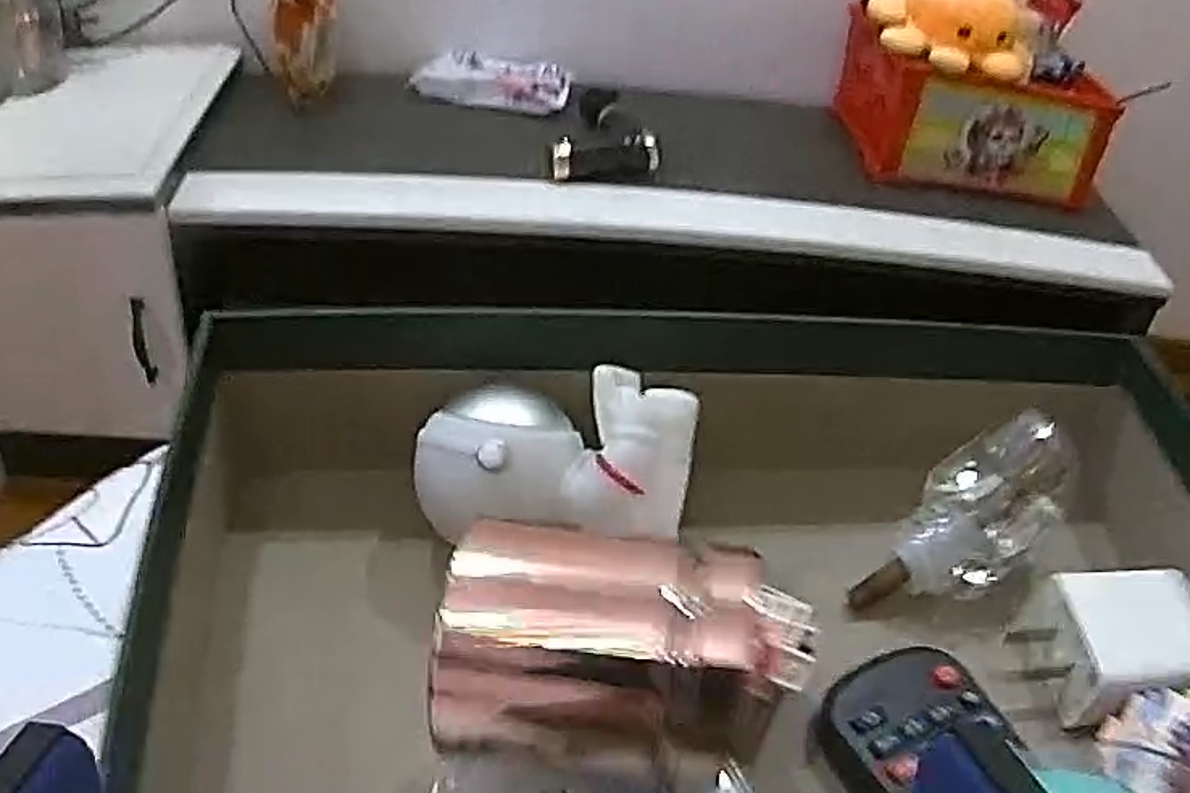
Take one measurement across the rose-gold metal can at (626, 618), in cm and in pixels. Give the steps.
Physical size ≈ 3.9 cm
Edges: (611, 768), (635, 536)
Apparent size = sqrt((635 - 611)^2 + (768 - 536)^2) = 233 px
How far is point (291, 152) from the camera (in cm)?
106.9
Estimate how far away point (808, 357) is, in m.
0.262
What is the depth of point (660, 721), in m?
0.150
